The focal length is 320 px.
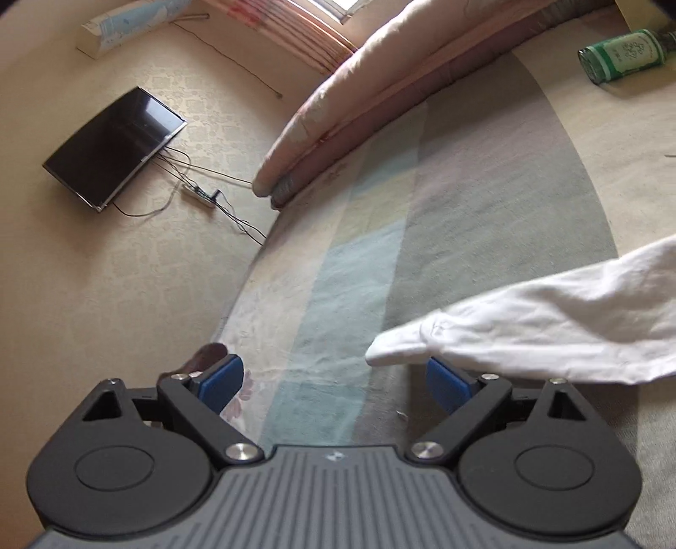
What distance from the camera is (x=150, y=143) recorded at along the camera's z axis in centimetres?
127.1

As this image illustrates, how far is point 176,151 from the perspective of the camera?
1478mm

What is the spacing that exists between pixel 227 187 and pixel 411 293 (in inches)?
62.71

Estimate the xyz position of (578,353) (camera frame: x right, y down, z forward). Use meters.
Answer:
(0.124, 0.035, 0.121)

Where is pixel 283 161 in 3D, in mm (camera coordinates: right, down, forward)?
(-159, -386, 927)

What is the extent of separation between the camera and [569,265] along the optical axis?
0.601 feet

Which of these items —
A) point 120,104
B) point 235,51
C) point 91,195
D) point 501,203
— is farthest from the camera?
point 235,51

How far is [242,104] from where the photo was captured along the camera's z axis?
1.859 m

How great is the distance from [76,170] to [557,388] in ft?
5.407

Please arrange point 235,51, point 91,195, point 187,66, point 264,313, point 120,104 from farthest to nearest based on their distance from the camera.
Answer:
point 235,51, point 187,66, point 120,104, point 91,195, point 264,313

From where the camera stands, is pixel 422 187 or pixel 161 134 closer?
pixel 422 187

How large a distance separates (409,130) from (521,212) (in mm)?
412

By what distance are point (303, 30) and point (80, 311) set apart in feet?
7.323

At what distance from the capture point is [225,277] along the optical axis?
59.68 inches

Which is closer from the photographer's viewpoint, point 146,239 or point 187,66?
point 146,239

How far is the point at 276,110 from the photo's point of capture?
80.83 inches

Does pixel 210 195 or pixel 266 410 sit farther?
pixel 210 195

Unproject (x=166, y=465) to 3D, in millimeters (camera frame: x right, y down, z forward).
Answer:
(-35, 38, 51)

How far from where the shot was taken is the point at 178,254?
1388 mm

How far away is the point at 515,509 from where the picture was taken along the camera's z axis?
3.8cm

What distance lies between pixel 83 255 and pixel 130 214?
0.313 metres

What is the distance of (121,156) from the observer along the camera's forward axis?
3.808ft

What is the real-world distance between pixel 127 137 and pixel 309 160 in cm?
106.7
